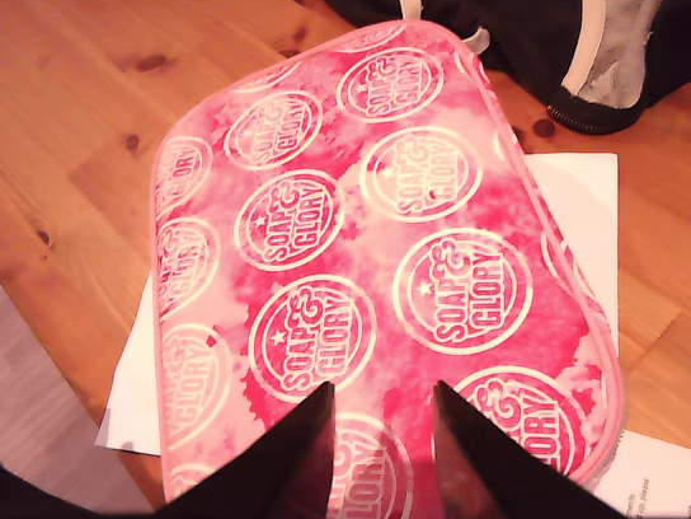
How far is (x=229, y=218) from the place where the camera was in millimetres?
278

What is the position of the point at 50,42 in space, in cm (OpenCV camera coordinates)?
(-27.9, -20.5, 57.0)

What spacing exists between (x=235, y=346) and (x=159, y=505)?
14.0 centimetres

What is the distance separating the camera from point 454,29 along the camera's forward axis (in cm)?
41.0

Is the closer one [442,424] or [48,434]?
[442,424]

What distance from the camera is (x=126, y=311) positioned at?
0.396 m

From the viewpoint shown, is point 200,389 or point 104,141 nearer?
point 200,389

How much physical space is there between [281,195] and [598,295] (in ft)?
0.596

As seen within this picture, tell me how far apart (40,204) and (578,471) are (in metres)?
0.440

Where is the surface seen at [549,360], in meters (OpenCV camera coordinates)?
(0.075, 0.037, 0.206)

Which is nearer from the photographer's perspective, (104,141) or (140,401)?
(140,401)

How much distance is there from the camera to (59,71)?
1.783 feet

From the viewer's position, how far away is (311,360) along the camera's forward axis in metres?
0.234

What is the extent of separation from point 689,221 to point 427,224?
6.74 inches

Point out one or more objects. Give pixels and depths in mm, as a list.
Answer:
- bag (379, 252): 248 mm

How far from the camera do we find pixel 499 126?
26.2 cm

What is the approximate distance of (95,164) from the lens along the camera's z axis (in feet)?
1.550

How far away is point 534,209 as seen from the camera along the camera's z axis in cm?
23.7
